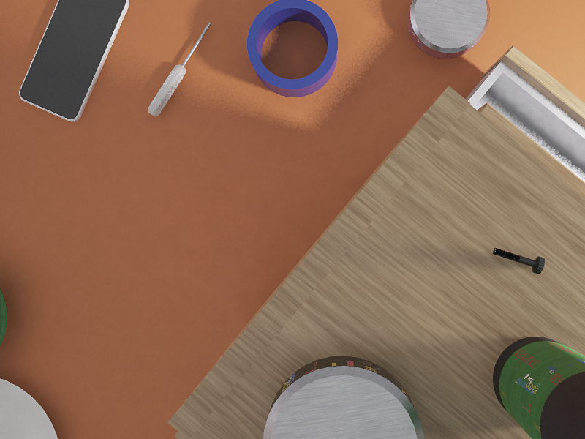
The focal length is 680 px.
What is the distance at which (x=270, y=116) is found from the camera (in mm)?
771

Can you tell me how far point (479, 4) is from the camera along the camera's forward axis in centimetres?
72.4

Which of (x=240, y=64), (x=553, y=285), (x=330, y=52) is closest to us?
(x=553, y=285)

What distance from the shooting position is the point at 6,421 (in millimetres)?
783

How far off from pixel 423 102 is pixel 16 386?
55.9cm

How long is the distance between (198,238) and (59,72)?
9.74 inches

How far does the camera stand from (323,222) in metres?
0.77

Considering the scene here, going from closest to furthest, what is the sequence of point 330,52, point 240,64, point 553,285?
point 553,285 → point 330,52 → point 240,64

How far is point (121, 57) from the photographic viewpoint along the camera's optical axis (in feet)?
2.56

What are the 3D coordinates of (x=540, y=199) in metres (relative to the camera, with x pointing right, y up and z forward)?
(0.139, 0.011, 0.381)

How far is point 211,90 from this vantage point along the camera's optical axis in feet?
2.54

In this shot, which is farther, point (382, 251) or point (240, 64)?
point (240, 64)

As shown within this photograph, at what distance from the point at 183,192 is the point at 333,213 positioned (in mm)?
173

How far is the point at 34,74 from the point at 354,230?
0.54m

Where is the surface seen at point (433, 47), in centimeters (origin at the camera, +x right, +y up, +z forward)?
(15.1, 18.4, 72.9)

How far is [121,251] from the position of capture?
78.0 centimetres

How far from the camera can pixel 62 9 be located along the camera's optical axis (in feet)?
2.55

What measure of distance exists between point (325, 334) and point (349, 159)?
0.40 metres

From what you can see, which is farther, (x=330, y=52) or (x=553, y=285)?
(x=330, y=52)

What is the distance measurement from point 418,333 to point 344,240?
0.07m

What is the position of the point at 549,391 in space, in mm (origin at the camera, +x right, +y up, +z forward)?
(113, -75, 298)

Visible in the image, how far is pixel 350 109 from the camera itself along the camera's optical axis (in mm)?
766
